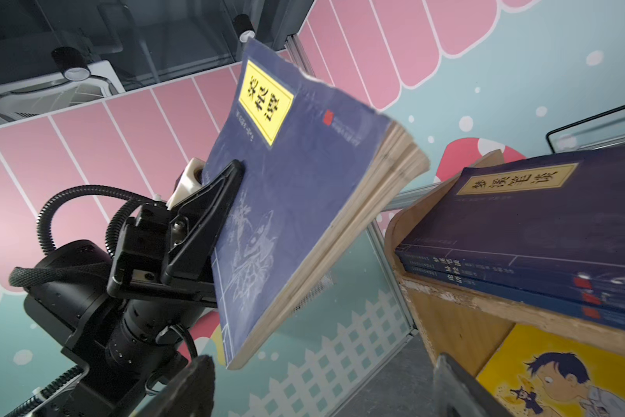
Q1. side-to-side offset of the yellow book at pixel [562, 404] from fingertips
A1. It's 8.8 in to the right.

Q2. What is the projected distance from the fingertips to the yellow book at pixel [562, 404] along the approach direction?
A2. Roughly 3.2 in.

